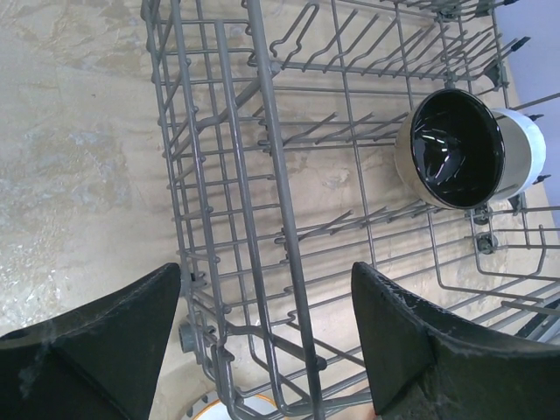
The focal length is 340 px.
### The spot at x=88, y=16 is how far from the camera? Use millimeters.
320

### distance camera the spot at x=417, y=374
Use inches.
3.0

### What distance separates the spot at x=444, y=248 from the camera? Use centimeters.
52.0

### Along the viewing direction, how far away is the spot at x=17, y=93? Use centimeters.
28.9

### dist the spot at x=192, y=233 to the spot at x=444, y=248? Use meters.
0.383

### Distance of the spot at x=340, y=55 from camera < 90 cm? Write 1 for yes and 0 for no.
1

